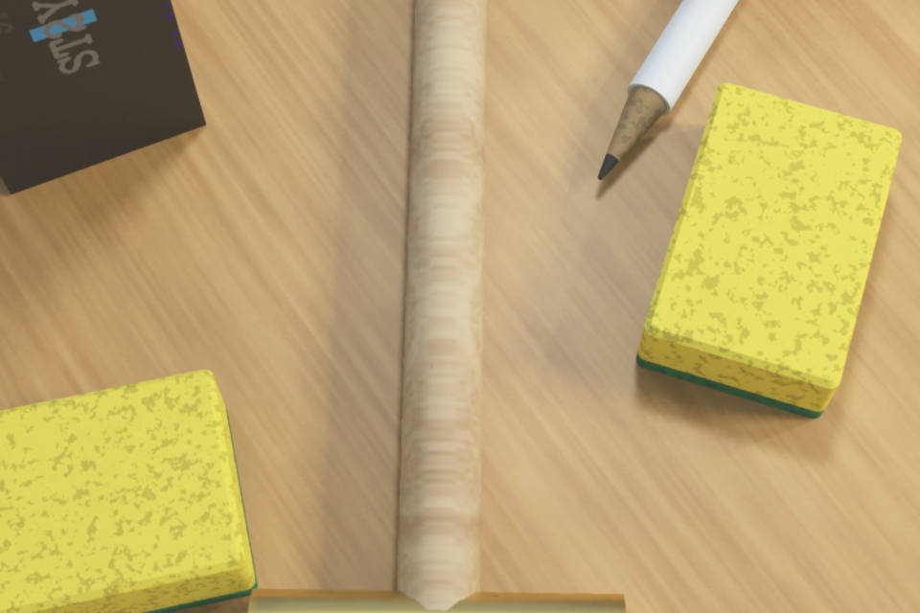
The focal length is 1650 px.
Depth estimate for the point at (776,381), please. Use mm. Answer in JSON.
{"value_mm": 512}
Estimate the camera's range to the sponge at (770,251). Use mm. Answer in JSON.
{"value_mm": 521}
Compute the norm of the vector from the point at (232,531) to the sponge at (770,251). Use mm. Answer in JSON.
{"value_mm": 189}
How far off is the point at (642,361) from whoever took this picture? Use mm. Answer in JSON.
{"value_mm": 533}
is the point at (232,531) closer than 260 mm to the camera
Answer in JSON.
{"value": false}
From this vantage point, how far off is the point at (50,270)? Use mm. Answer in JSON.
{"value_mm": 552}
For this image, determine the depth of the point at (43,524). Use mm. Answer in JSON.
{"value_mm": 480}
